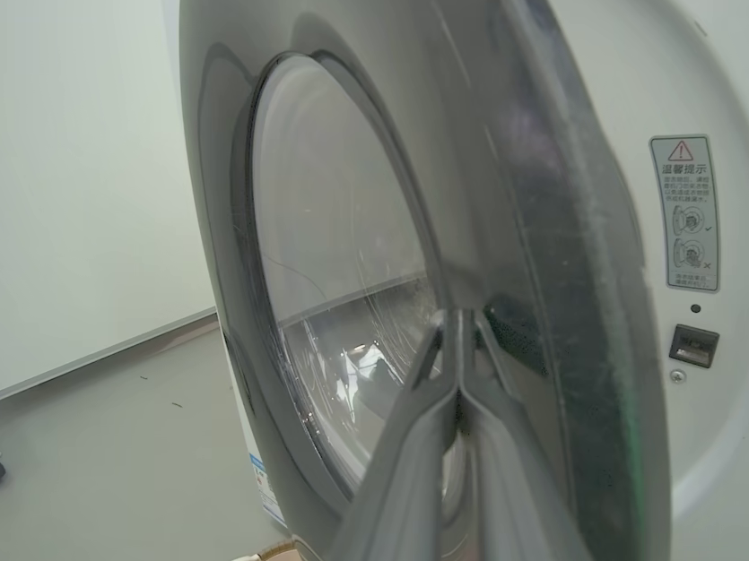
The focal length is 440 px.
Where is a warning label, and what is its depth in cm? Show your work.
Pixel: (682, 155)
Edges: (679, 136), (698, 289)
Size in the image = √((698 - 679)² + (289 - 136)²) = 154 px
Actual size ≈ 7.6 cm
Distance from the camera = focal length × actual size / size in the image = 440 × 7.6 / 154 = 21.7 cm
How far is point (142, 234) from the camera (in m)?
0.92
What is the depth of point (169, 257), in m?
0.97
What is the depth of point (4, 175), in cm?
73.9
